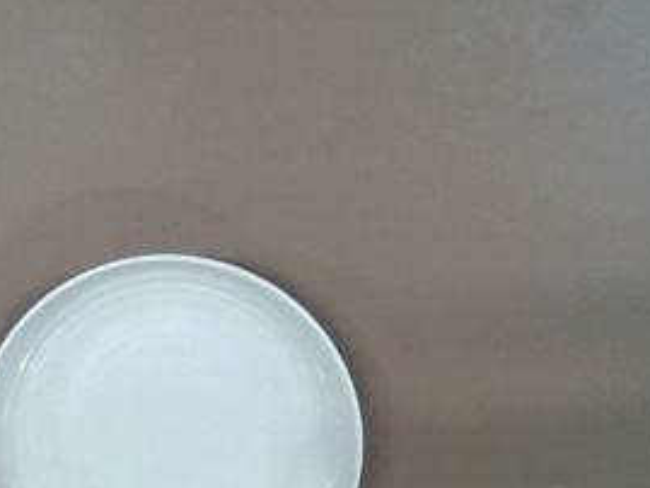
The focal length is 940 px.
Distance of the beige plate at pixel x=167, y=443 from the lens? Round it.
49 cm

Depth to the point at x=93, y=13, please. Round it.
47 cm

Compute the depth of the point at x=1, y=317 in camera coordinates. Round it.
48 cm

